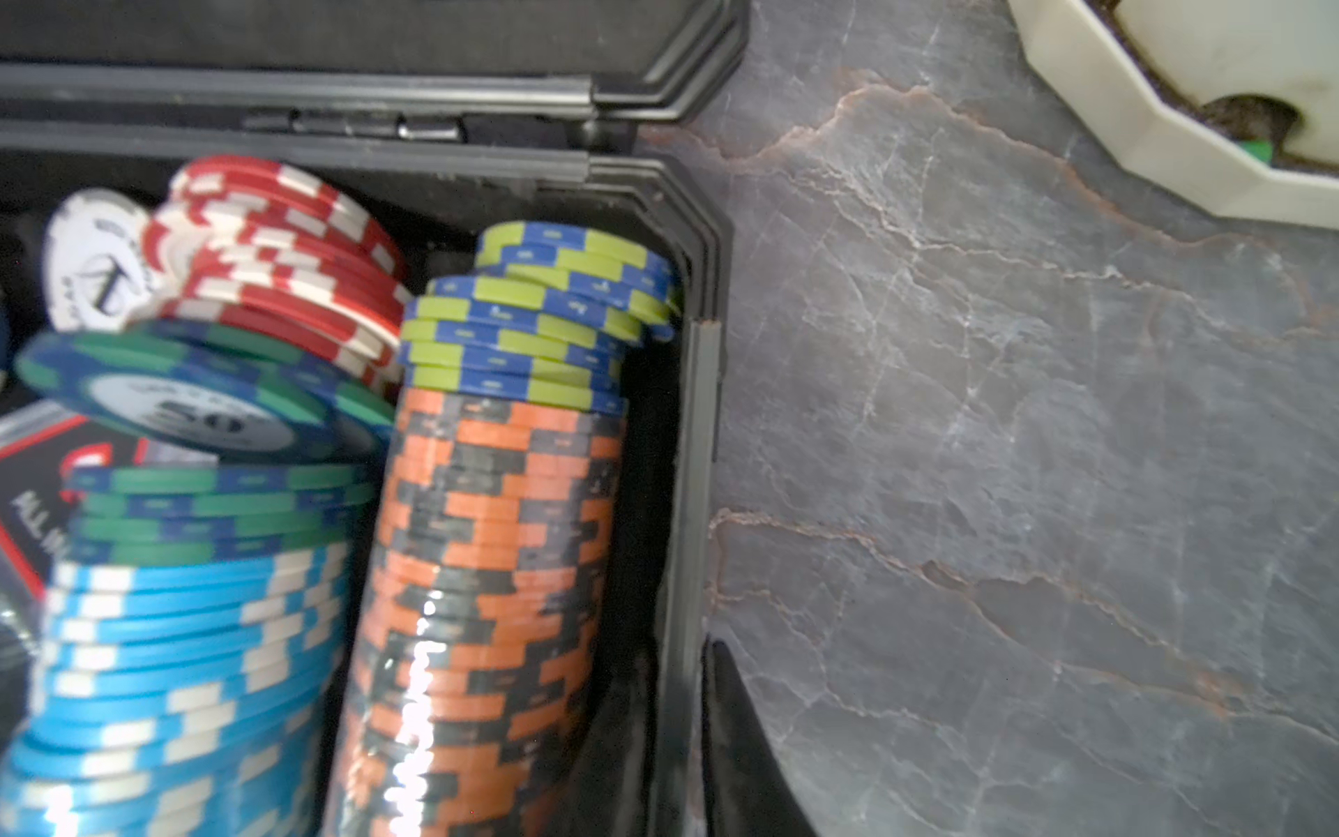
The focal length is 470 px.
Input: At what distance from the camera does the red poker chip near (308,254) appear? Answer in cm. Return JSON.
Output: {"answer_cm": 8.5}
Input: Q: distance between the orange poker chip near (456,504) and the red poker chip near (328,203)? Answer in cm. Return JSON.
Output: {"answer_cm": 6.2}
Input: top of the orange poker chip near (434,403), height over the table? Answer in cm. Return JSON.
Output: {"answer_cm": 5.3}
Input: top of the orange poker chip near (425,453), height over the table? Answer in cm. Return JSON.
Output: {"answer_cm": 5.3}
